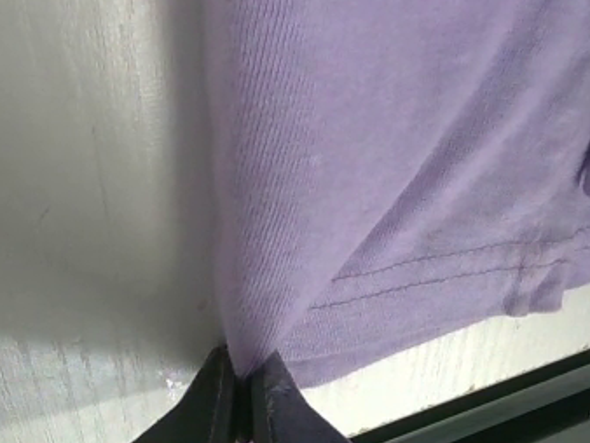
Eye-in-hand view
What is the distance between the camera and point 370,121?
about 131 millimetres
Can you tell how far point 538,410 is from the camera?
about 243 millimetres
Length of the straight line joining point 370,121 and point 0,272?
about 72 millimetres
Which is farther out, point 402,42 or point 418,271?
point 418,271
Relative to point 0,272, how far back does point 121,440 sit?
about 36 millimetres
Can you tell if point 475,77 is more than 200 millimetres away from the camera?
no
